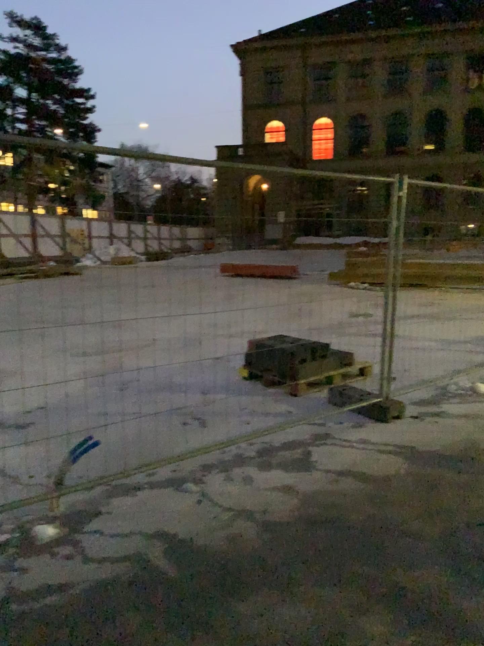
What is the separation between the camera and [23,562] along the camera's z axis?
2.45 m

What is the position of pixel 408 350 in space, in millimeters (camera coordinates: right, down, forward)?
(1544, 321, 4922)

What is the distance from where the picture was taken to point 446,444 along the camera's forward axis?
3.94 metres

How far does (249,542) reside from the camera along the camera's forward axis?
8.75 feet

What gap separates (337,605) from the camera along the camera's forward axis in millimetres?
2234

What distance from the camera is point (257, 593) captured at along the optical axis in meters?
2.30

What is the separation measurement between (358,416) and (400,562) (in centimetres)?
199

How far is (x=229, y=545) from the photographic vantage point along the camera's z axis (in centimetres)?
264

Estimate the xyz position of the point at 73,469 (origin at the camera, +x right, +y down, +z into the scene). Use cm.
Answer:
(-107, 98, 341)

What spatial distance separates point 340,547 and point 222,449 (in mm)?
1319

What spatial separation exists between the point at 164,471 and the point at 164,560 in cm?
91

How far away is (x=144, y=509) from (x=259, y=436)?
4.22 feet

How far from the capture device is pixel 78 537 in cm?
267

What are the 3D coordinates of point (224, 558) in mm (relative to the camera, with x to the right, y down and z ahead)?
(-79, 1150, 2541)

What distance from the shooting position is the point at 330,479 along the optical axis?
11.1 ft

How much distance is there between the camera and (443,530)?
2812 millimetres
